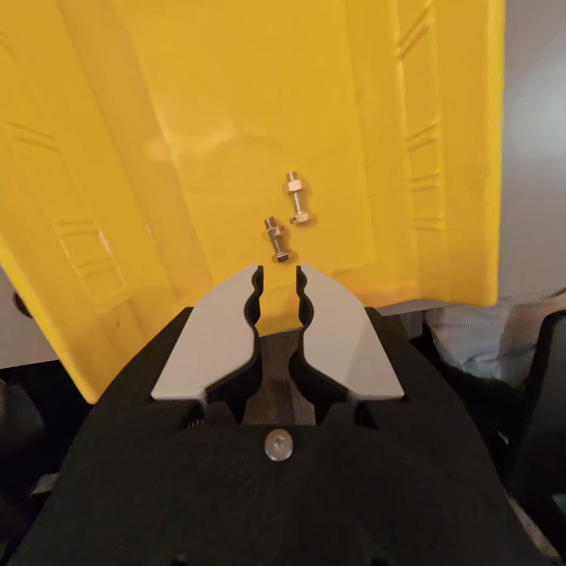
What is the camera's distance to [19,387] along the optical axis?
16.49 inches

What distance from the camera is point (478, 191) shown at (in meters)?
0.107

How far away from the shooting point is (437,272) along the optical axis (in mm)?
144

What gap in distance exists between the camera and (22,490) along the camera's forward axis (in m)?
0.343

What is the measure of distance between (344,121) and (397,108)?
1.95 inches

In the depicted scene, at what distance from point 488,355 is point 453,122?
1.280 ft

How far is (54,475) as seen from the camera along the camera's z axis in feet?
1.259

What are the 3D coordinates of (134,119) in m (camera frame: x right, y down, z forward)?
(-0.108, -0.118, 0.172)

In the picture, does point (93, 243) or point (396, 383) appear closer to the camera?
point (396, 383)

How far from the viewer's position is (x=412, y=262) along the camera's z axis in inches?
6.48

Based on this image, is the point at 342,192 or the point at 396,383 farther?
the point at 342,192

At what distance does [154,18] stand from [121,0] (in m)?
0.022

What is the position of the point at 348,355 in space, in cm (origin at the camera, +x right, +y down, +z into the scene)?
(2.0, 2.3, 7.4)

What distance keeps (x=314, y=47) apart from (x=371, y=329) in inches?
7.84

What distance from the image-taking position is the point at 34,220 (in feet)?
0.368

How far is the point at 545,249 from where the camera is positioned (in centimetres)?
21.9

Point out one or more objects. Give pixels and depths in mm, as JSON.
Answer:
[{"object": "yellow plastic bin", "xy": [214, 138], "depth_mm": 178}]

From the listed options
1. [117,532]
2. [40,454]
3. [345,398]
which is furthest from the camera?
[40,454]
